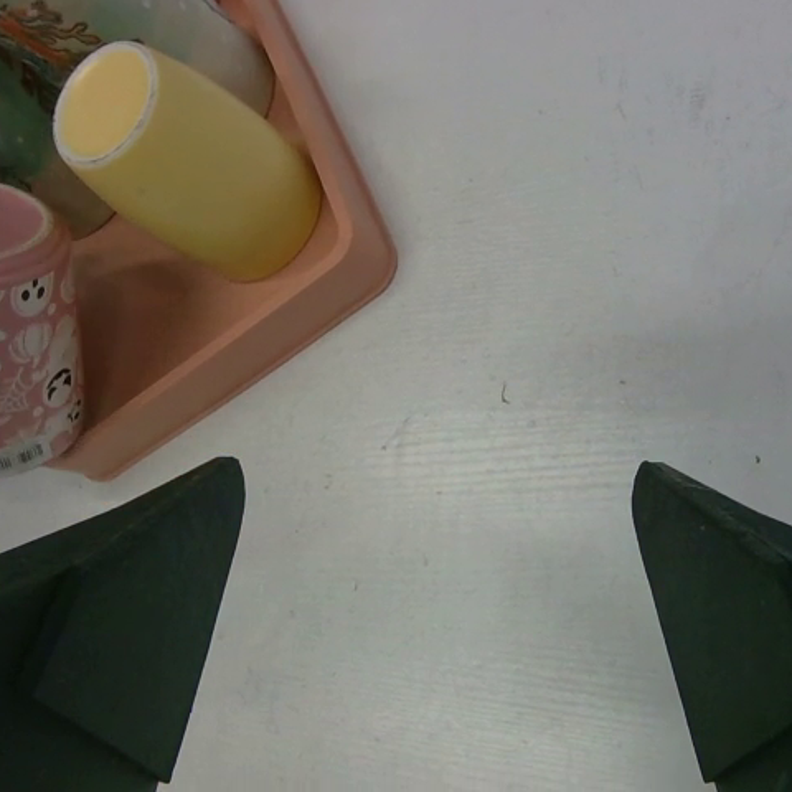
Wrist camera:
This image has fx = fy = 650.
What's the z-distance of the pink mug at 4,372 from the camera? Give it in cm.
28.3 cm
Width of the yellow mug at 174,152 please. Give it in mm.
69 mm
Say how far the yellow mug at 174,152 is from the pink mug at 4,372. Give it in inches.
4.9 in
